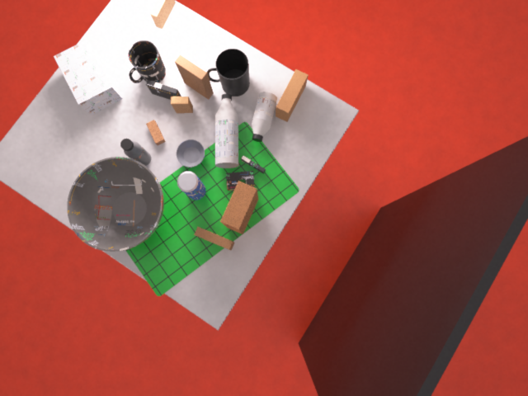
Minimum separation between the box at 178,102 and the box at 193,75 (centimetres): 4
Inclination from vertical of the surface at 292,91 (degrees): 90
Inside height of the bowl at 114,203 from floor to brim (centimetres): 11
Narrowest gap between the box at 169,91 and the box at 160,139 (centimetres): 8
